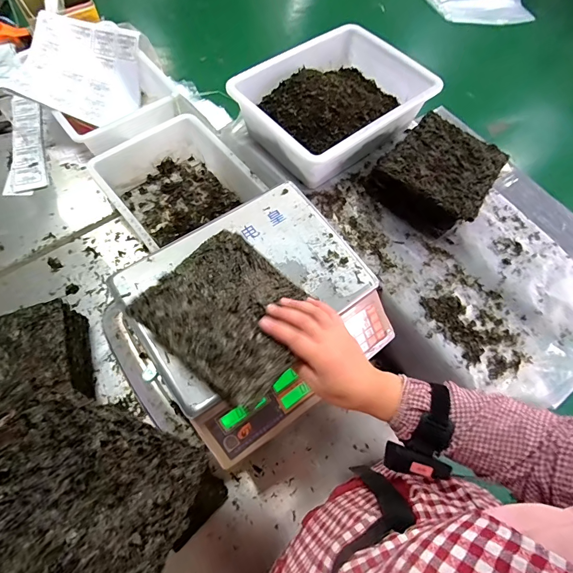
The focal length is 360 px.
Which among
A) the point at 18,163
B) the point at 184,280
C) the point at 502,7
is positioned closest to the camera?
the point at 184,280

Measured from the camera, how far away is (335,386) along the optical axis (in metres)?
0.40

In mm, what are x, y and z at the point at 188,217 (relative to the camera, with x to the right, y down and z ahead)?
(-231, -162, 849)

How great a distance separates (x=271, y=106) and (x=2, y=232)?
0.67 meters

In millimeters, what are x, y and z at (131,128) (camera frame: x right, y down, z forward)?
(-387, -396, 903)

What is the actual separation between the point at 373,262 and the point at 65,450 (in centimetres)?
53.7

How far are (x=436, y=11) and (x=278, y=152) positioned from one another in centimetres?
227.8

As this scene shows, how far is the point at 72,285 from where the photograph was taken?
2.543 ft

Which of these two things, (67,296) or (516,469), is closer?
(516,469)

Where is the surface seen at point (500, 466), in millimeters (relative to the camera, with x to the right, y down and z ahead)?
(220, 185, 370)

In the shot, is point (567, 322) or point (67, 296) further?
point (67, 296)

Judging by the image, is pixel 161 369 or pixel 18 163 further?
pixel 18 163

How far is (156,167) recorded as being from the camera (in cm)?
89.5

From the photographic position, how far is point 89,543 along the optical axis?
11.06 inches

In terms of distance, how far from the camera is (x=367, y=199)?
2.392ft

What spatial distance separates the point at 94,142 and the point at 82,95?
0.15 meters

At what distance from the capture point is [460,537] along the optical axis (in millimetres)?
237

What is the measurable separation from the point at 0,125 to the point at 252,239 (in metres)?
0.88

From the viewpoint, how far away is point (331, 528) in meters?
0.43

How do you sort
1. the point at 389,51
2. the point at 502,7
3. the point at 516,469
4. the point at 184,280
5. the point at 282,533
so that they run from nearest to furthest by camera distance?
1. the point at 516,469
2. the point at 184,280
3. the point at 282,533
4. the point at 389,51
5. the point at 502,7

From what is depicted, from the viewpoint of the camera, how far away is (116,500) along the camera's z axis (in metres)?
0.31

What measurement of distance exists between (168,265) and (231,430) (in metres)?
0.25

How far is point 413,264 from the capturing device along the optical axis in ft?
2.21
